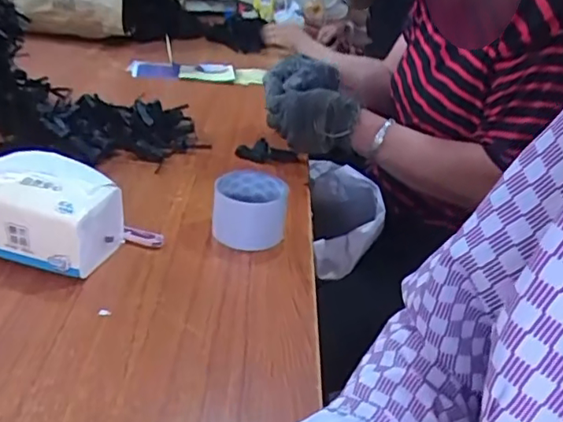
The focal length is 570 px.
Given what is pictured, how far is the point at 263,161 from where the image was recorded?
0.824 metres

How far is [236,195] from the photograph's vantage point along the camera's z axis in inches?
26.35

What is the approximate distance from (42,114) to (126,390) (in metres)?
0.514

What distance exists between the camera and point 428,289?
1.086ft

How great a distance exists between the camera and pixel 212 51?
140.8cm

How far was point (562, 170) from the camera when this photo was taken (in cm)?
27.8

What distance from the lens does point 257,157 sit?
851mm

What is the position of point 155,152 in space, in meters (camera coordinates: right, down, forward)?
(-0.181, -0.084, 0.802)

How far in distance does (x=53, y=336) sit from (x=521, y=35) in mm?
611

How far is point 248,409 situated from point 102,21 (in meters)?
1.134

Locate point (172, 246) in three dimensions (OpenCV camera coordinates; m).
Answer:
(-0.120, 0.039, 0.618)

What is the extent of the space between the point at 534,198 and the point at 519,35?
0.478 m

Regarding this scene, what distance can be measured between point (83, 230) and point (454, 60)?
0.571 metres

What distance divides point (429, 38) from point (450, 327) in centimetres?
64.7

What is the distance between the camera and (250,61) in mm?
1497

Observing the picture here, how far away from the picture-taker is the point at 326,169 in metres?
1.052

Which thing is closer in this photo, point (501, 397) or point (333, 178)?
point (501, 397)

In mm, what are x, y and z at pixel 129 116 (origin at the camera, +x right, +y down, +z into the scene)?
(-230, -142, 845)

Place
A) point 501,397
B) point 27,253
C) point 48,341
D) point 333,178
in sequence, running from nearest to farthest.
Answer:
point 501,397
point 48,341
point 27,253
point 333,178

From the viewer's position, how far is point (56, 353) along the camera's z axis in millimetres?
463

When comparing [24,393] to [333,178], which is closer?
[24,393]

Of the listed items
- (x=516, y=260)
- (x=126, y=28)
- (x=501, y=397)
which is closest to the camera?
(x=501, y=397)

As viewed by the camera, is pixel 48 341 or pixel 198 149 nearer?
pixel 48 341
